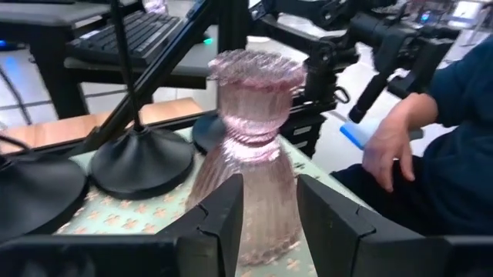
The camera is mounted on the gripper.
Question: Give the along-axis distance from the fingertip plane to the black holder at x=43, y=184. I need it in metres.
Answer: about 0.021m

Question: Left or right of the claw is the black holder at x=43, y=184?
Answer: left

